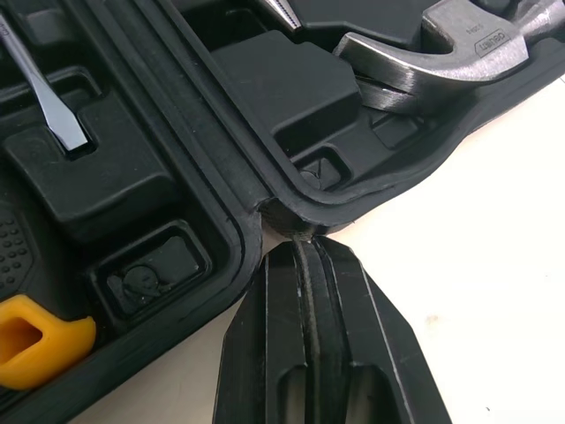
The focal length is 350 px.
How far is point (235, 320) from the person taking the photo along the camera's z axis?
0.07 meters

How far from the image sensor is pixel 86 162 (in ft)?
0.30

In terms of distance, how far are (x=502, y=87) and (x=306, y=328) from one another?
0.391 ft

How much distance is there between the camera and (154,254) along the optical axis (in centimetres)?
10.2

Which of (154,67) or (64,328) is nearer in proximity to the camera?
(64,328)

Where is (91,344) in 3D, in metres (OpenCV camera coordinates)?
(-0.045, 0.031, 0.081)

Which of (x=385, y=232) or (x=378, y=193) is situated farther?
(x=385, y=232)

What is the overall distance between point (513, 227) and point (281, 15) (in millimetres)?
120

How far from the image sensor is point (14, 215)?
83mm

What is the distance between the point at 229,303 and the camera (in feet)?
0.27

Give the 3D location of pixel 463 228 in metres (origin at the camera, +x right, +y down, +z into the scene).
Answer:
(0.069, 0.006, 0.133)

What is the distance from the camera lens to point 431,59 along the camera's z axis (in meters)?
0.12

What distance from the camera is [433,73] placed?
12.2 cm

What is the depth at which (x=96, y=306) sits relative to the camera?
9.2 cm

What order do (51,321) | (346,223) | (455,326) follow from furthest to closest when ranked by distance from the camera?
(455,326), (346,223), (51,321)

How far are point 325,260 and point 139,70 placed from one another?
76 millimetres

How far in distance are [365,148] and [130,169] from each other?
0.249 ft

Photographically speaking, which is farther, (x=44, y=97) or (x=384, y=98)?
(x=384, y=98)

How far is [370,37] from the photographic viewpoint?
0.407ft

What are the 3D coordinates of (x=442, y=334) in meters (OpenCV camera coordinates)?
(0.053, 0.040, 0.114)

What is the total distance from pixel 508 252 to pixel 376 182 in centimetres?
7.4

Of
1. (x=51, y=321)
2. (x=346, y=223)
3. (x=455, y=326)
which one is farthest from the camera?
(x=455, y=326)

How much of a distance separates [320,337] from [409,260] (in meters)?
0.07
